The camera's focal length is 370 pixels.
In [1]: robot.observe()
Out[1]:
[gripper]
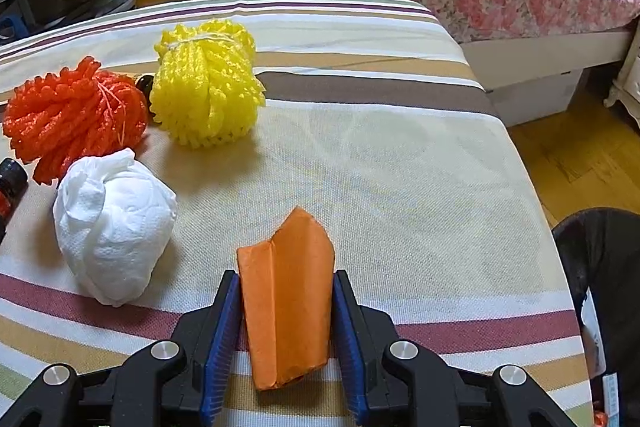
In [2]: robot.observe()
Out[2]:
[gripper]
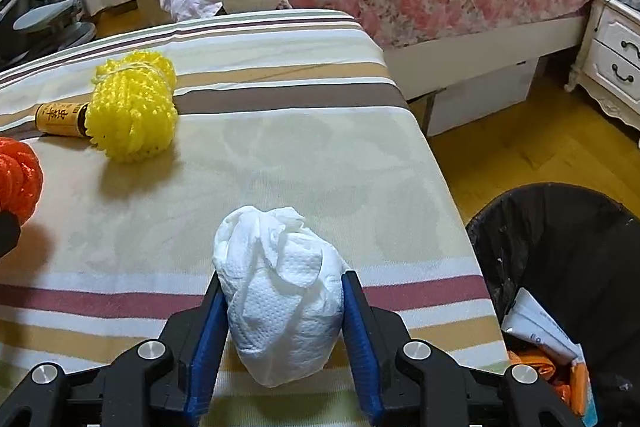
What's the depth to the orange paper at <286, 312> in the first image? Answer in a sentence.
The orange paper at <286, 312> in the first image sits 10.4 centimeters from the camera.
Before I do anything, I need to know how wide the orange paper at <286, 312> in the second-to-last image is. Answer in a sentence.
Edge to edge, the orange paper at <286, 312> in the second-to-last image spans 2.7 centimeters.
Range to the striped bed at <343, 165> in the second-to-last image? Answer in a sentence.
The striped bed at <343, 165> in the second-to-last image appears at a camera distance of 16.6 centimeters.
